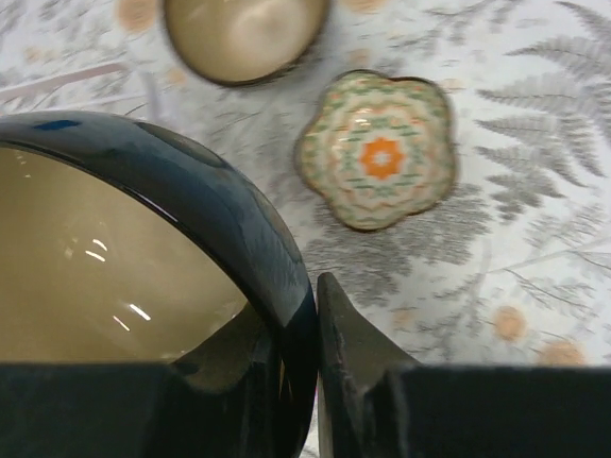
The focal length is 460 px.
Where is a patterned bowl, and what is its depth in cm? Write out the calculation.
Location: (376, 148)
Edges: (295, 150), (454, 150)
Span in the image = 454 - 295 = 159 px
Real span ≈ 9.7 cm
Distance = focal length × real span / span in the image = 460 × 9.7 / 159 = 28.1 cm
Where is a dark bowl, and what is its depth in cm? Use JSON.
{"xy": [60, 254], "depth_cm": 15.5}
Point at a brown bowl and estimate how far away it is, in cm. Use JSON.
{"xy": [245, 20], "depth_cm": 33.2}
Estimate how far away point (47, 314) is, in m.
0.158
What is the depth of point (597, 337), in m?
0.283
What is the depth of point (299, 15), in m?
0.318
